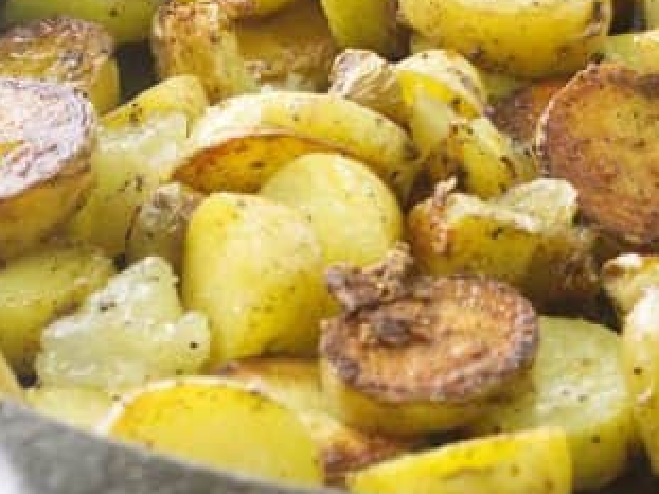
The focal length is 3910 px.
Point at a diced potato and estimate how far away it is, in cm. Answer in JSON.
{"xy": [285, 138], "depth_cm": 59.9}
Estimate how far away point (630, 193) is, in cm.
60.3
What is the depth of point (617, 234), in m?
0.60
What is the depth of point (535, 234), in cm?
58.2
